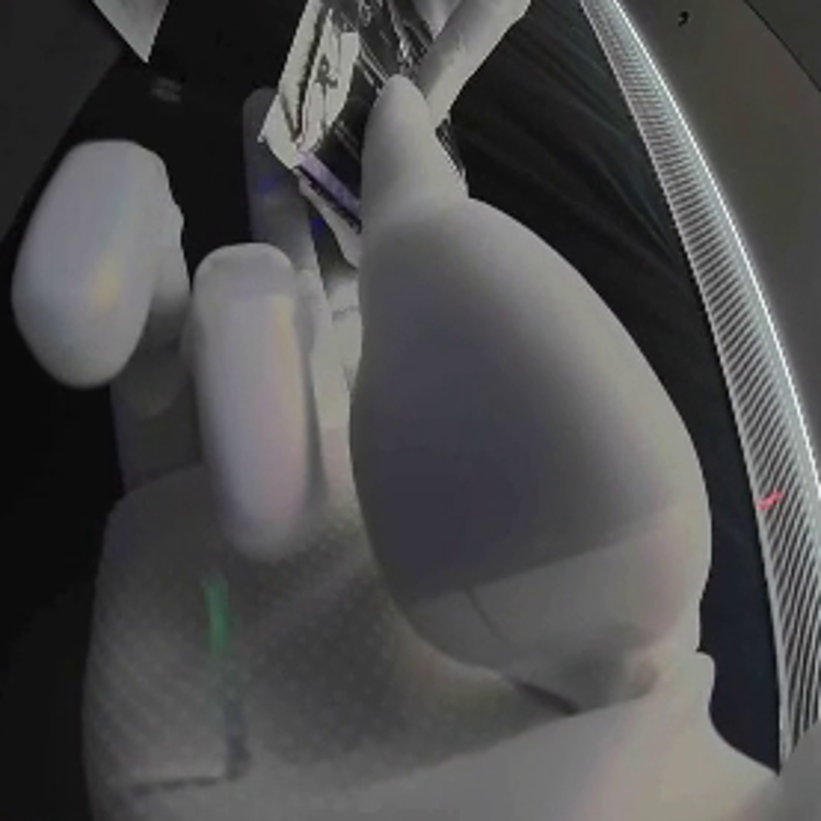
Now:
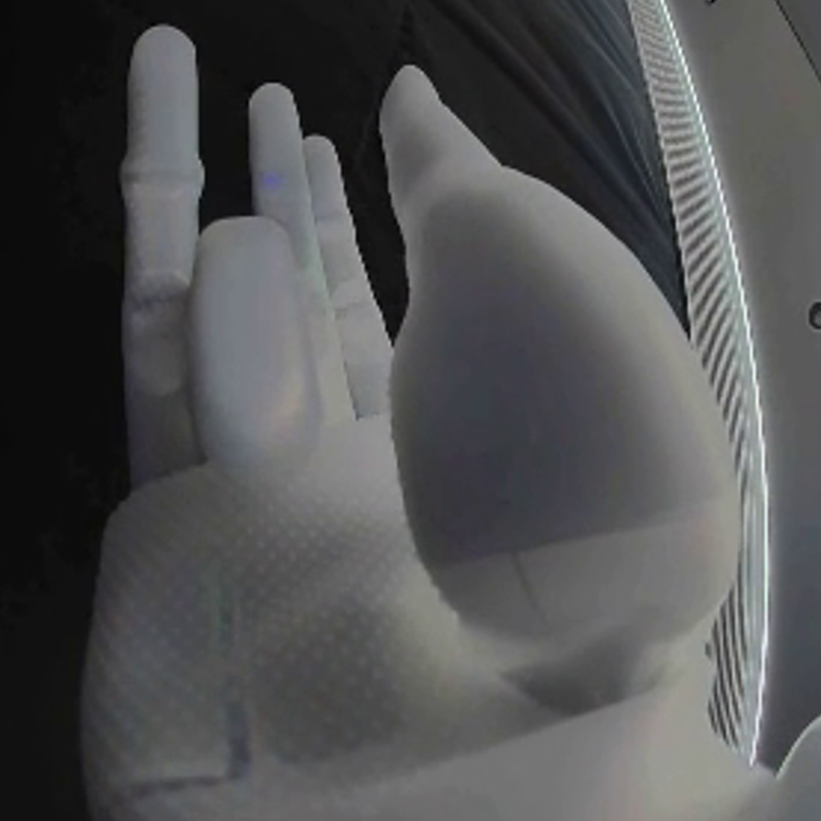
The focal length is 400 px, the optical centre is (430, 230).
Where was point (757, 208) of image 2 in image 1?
[766, 222]
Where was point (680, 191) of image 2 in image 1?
[685, 221]
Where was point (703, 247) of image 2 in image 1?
[718, 270]
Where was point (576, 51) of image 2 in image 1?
[560, 122]
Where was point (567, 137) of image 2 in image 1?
[567, 221]
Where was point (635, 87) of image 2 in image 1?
[624, 132]
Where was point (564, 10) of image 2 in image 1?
[541, 81]
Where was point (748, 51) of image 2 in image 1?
[729, 62]
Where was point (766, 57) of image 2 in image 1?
[747, 63]
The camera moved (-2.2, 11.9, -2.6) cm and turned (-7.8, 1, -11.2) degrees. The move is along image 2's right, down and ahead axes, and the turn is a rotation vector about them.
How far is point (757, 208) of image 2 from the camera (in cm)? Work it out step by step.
Same point in image 1: (766, 222)
Lens distortion: too large to triangulate
Depth by eye ≈ 119.8 cm
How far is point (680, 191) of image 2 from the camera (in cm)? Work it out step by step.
Same point in image 1: (685, 221)
Lens distortion: too large to triangulate
Depth by eye ≈ 147.0 cm
